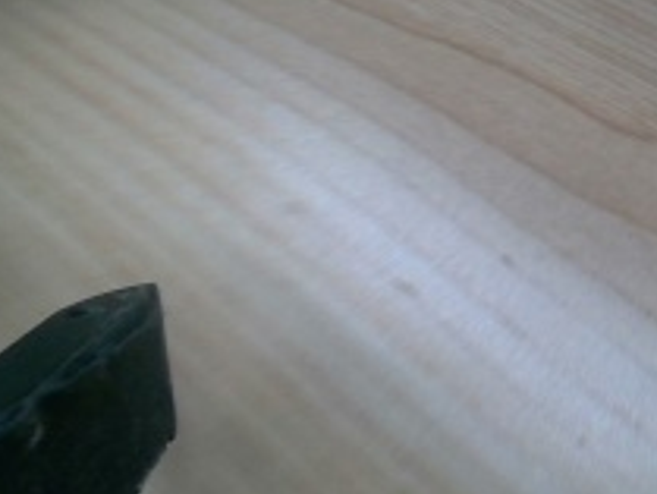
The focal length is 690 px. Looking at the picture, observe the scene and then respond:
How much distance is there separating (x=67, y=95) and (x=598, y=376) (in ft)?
0.377

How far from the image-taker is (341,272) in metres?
0.118

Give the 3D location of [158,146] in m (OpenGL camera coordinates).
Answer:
(-0.031, 0.019, -0.137)

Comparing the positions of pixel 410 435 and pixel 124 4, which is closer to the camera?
pixel 410 435

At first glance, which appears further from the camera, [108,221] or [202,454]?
[108,221]

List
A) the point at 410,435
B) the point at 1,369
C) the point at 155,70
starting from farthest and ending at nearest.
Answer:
the point at 155,70 → the point at 410,435 → the point at 1,369

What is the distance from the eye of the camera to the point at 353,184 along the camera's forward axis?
12.4 cm

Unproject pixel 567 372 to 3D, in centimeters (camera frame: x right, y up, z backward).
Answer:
(3.7, -2.0, -10.2)

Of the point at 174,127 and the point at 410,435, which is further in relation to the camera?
the point at 174,127

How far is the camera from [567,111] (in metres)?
0.121

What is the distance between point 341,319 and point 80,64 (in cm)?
8.0

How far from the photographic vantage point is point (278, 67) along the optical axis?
13.9 cm

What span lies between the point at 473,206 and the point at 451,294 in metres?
0.017

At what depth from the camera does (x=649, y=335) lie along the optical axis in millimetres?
101

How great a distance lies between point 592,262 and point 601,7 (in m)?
0.055

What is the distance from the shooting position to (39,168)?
14.0 centimetres

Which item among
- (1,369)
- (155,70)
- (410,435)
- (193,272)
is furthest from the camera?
(155,70)

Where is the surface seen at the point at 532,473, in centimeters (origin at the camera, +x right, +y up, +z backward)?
(3.0, -3.4, -9.7)

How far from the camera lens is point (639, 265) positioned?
0.348 ft

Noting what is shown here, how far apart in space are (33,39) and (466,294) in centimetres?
10.7

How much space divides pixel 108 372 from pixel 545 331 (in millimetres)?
65

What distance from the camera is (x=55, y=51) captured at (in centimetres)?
15.2

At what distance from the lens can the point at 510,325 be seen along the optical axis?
4.21 inches
